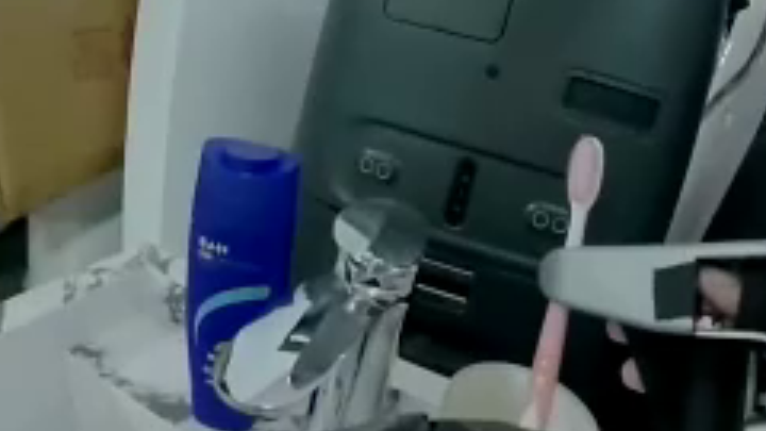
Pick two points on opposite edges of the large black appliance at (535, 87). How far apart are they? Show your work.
True span ≈ 50.2 cm
Opposite edges: (320, 39), (696, 124)
Apparent span = √((696 − 320)² + (124 − 39)²) = 385 px
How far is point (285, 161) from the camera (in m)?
0.24
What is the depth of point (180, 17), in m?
0.60
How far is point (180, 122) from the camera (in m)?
0.66
